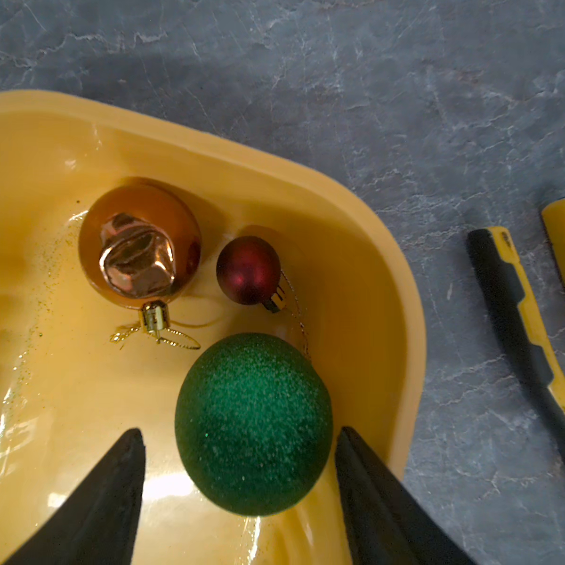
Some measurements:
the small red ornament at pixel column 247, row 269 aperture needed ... 26 millimetres
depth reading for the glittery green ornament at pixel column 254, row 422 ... 92 millimetres
